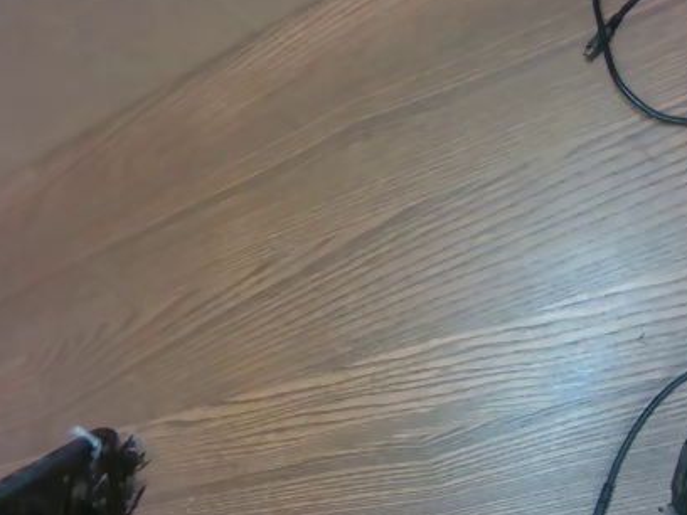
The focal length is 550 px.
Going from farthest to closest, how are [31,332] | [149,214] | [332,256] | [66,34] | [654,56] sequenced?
[31,332] → [149,214] → [66,34] → [332,256] → [654,56]

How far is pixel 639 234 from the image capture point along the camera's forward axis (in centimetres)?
38.5

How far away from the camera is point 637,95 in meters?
0.40

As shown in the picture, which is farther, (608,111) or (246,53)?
(246,53)

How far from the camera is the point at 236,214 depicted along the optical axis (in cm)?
58.7

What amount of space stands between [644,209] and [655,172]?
1.17 inches

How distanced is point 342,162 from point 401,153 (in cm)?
6.2

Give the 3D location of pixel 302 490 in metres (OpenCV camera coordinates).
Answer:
(-0.035, 0.208, 0.491)

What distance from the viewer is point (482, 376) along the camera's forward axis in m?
0.43

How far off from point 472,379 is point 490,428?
4.0 cm

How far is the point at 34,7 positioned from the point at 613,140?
0.54 metres

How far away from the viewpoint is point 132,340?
24.84 inches

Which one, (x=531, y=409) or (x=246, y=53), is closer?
(x=531, y=409)

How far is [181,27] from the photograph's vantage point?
597 mm

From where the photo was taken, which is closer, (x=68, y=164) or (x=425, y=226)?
(x=425, y=226)

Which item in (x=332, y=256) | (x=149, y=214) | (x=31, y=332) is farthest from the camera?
(x=31, y=332)

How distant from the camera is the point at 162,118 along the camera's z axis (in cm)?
67.0

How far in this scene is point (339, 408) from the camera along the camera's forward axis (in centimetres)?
48.7

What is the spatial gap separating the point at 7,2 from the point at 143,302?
1.022 feet

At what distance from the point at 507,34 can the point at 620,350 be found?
28.6 cm

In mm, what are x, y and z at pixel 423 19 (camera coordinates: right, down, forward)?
(77, -226, 513)

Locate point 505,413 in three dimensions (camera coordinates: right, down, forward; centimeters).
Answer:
(12.7, 12.2, 41.3)

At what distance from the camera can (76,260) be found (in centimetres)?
70.2
